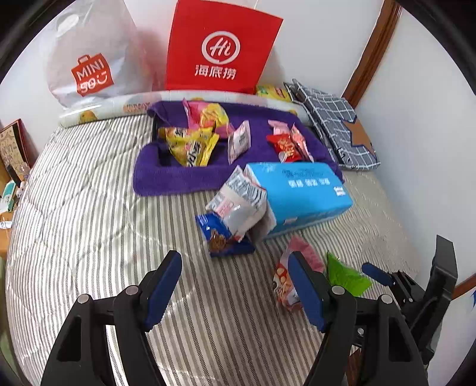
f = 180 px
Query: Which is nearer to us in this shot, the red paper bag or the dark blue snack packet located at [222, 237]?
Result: The dark blue snack packet is nearer the lens.
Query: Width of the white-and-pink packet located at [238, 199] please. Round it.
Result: 6 cm or so.
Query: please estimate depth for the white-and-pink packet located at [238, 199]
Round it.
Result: Somewhere near 20 cm.
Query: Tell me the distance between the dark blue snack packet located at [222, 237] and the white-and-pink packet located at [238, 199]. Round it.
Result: 5 cm or so.
